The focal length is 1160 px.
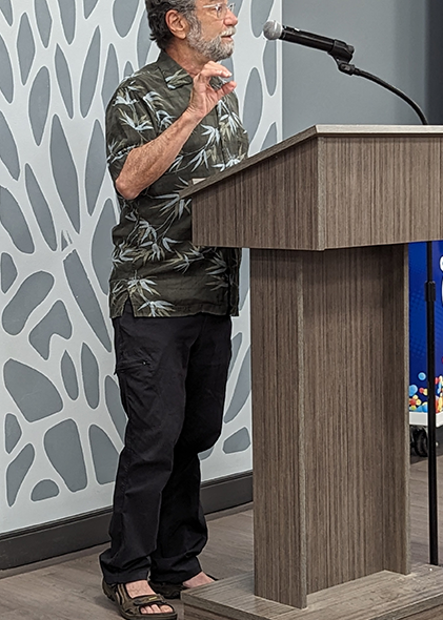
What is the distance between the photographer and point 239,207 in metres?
2.46

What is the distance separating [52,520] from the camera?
3299mm

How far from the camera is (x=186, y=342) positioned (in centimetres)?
273

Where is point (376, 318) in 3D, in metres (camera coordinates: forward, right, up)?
(2.63, 0.35, -0.02)

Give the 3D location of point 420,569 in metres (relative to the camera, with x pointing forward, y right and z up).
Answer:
(2.73, 0.47, -0.61)

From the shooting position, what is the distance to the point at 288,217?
7.73 feet

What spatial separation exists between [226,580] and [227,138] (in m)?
1.04

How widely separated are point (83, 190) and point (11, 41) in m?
0.46

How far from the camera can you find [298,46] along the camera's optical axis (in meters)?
4.83

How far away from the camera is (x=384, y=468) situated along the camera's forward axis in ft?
8.79

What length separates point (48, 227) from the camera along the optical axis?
3.24 metres

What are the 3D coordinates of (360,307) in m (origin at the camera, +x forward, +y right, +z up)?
(2.60, 0.31, 0.01)

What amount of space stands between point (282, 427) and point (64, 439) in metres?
1.04

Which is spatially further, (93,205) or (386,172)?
(93,205)

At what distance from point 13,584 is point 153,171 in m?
1.20

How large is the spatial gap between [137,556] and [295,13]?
2.79 meters

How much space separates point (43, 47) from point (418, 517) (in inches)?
70.8

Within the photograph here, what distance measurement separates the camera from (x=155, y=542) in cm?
279

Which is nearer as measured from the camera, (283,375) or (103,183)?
(283,375)

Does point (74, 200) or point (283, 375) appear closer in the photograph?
point (283, 375)

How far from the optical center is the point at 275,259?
8.06ft
